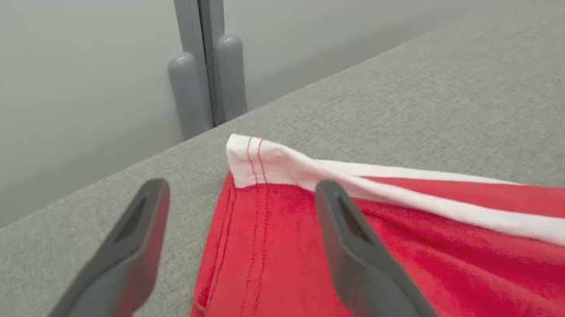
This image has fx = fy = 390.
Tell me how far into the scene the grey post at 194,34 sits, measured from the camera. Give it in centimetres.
Somewhere near 45.6 centimetres.
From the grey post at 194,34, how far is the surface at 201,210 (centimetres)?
I get 31.4 centimetres.
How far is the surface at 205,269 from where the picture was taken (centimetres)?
Somewhere near 17.9 centimetres.
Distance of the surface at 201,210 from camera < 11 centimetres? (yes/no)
no
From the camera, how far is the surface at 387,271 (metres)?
0.075 metres.
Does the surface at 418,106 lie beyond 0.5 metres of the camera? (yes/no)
no
